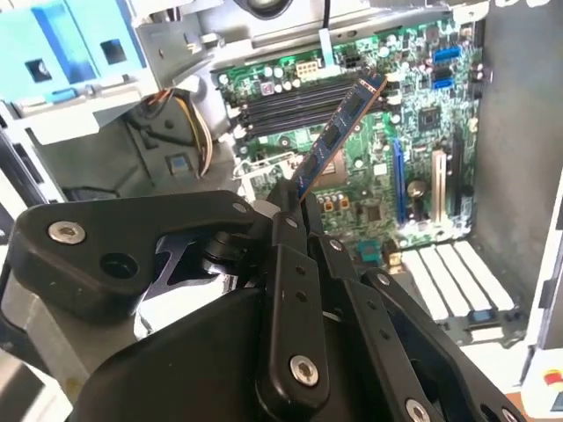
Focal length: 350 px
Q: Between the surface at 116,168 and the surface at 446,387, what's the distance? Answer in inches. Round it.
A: About 12 inches.
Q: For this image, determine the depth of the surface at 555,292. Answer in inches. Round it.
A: About 10 inches.
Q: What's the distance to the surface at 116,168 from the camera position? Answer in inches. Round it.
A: About 13 inches.
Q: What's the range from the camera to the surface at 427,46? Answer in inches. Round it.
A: About 12 inches.
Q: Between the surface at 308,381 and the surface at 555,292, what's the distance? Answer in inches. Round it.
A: About 11 inches.
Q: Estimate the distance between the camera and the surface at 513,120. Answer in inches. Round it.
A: About 12 inches.
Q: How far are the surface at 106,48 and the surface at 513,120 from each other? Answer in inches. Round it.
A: About 12 inches.
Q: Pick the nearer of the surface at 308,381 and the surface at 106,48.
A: The surface at 308,381.
